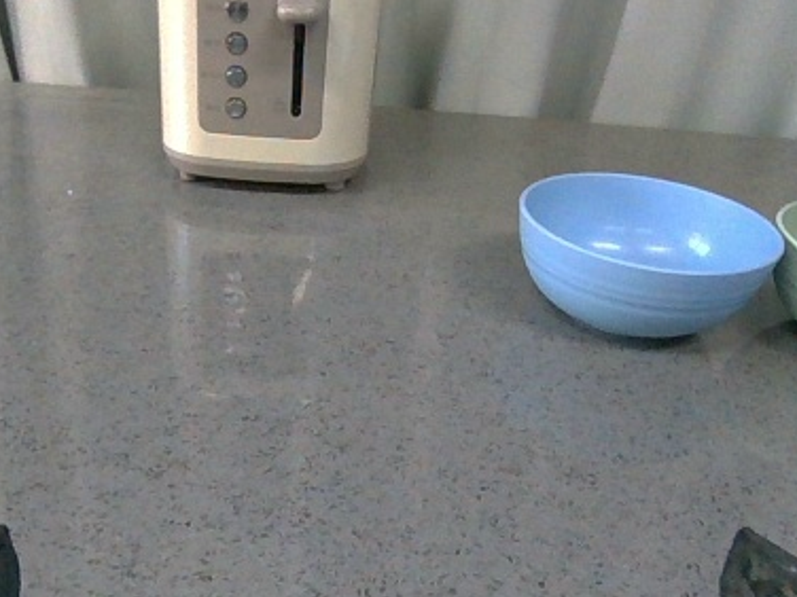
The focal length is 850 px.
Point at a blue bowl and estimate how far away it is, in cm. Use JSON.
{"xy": [630, 272], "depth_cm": 39.2}
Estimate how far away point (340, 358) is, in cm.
41.9
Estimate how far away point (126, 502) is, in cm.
32.3
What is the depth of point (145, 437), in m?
0.359
